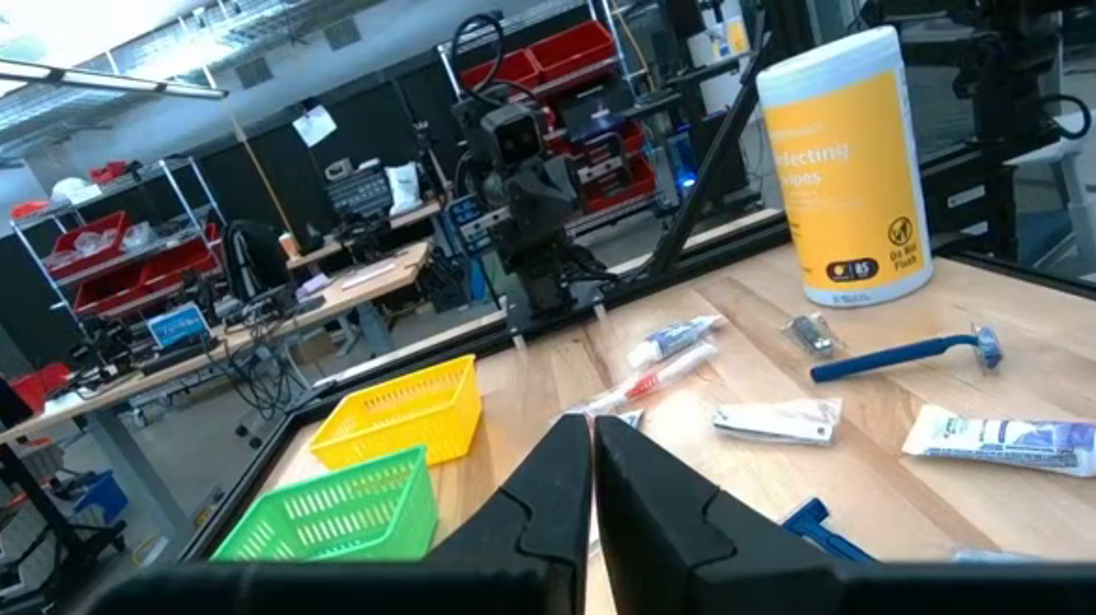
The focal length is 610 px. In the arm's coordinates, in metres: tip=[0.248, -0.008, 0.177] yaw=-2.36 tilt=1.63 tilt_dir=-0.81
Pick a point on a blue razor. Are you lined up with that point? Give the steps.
Blue razor: pixel (984, 343)
Spot straight below the gripper: below the picture
Gap right in the picture ≈ 0.237 m
Gap up in the picture ≈ 0.268 m
Picture right, in the arm's axes = (cos(yaw), sin(yaw)) = (cos(-2.36), sin(-2.36)) = (-0.710, -0.704)
Picture up, in the arm's axes = (-sin(yaw), cos(yaw)) = (0.704, -0.710)
Move = gap right · picture right + gap up · picture up = 0.237 · (-0.710, -0.704) + 0.268 · (0.704, -0.710) = (0.020, -0.357) m
Target = tip + move = (0.248, -0.008) + (0.020, -0.357) = (0.268, -0.365) m
Distance to move = √(0.020² + (-0.357)²) = 0.358 m
Lined up (within 0.02 m)? 0.358 ≥ 0.02, so no
